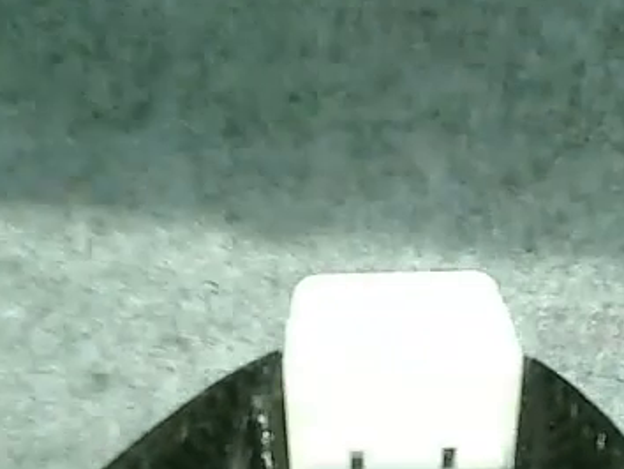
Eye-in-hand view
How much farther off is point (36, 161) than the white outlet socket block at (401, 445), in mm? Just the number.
108
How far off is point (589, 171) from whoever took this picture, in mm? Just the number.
224
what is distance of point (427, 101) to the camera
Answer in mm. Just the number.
222
